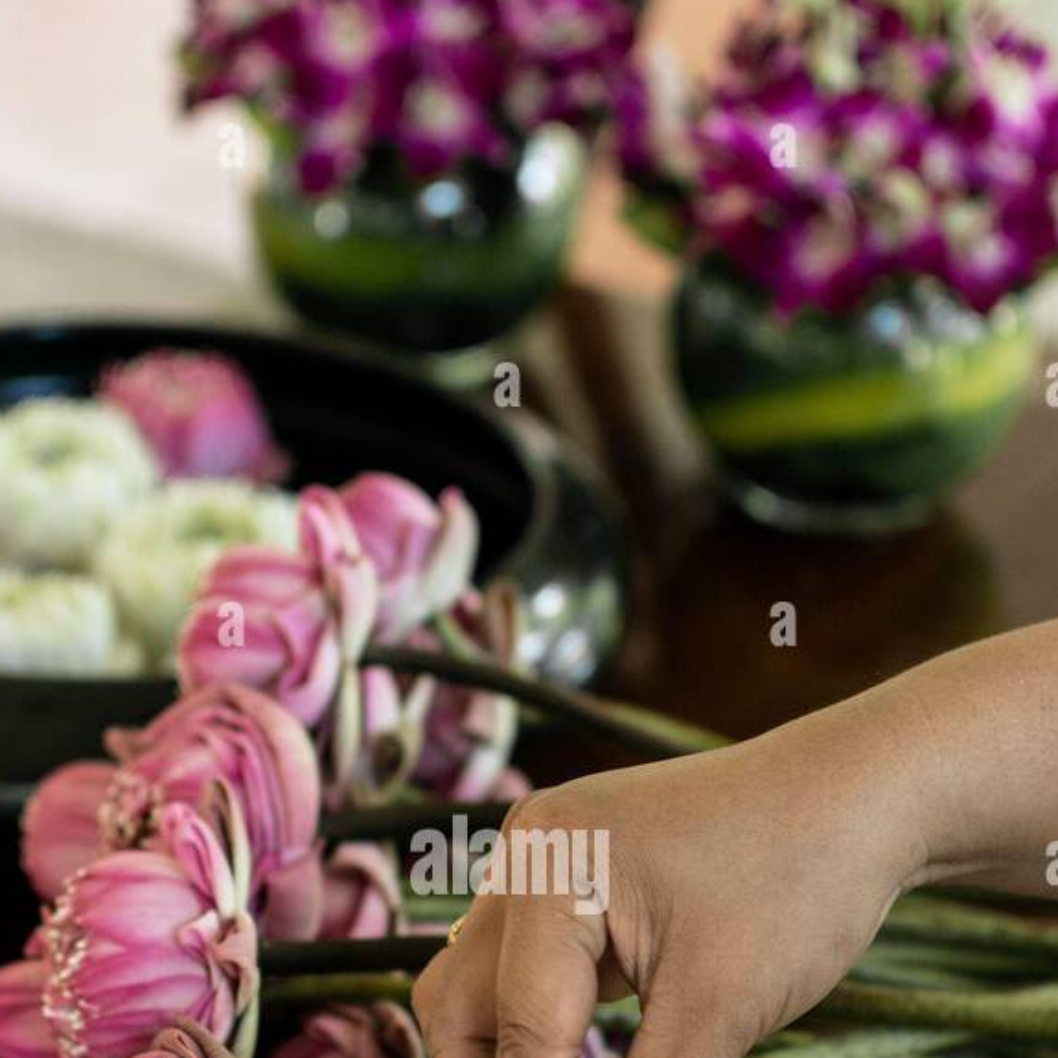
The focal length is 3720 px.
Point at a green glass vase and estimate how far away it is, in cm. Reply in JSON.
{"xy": [847, 398], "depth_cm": 158.4}
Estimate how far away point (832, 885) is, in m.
1.045
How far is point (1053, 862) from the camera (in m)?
1.116
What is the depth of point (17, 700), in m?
1.291
